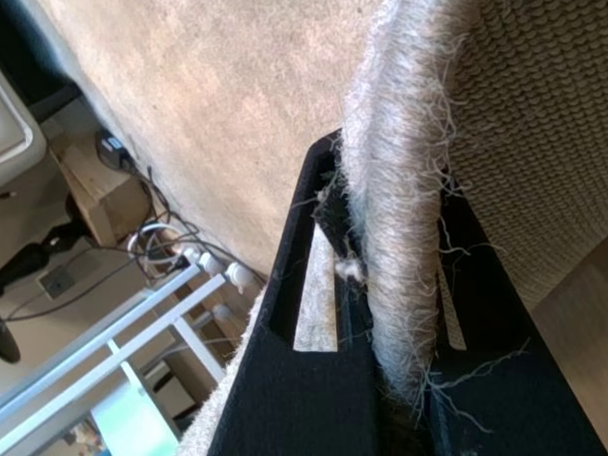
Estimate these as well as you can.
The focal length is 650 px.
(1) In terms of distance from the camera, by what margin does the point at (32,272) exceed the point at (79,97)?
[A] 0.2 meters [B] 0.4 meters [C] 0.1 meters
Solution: [B]
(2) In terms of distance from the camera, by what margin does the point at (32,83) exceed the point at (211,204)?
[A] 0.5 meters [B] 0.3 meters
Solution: [A]
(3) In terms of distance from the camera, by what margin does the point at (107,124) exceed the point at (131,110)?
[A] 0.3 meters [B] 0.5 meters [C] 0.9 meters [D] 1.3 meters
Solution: [A]
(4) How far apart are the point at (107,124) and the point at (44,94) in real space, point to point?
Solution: 0.2 meters.
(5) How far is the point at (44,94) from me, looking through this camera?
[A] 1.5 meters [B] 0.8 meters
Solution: [A]
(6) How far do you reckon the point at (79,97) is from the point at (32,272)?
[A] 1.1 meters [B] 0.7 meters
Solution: [B]
